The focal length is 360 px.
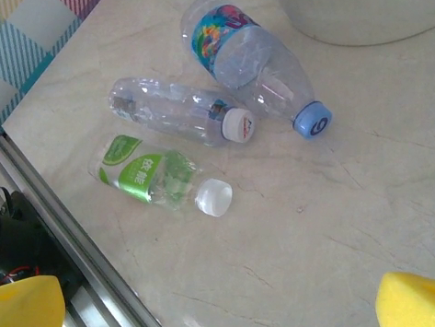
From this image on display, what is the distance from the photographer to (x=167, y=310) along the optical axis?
0.34 metres

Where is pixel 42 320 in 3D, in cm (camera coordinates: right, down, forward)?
(-4.1, 3.7, 8.4)

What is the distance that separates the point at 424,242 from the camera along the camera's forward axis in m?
0.27

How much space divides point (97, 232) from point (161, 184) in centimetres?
12.9

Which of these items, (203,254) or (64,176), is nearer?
(203,254)

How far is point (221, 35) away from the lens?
0.35 metres

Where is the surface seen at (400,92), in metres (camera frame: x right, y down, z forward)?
(0.163, -0.063, 0.321)

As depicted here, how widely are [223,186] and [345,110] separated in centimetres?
13.4

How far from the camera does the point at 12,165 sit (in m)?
0.55

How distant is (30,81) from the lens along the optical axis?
66.1 centimetres

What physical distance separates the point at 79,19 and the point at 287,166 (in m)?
0.54

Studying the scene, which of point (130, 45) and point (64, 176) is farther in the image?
point (130, 45)

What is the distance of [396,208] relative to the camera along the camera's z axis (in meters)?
0.29

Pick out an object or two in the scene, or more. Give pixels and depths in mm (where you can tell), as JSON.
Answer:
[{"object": "rail", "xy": [88, 257], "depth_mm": 408}, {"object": "bare clear bottle", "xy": [171, 110]}, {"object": "crushed green-labelled bottle", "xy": [143, 174], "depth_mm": 342}, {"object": "blue-labelled bottle", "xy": [240, 50], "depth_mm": 337}]

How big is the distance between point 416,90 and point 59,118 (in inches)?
18.46

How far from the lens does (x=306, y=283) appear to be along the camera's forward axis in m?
0.29

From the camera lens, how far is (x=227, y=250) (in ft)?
1.10

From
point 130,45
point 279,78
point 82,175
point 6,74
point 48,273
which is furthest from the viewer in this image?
point 6,74
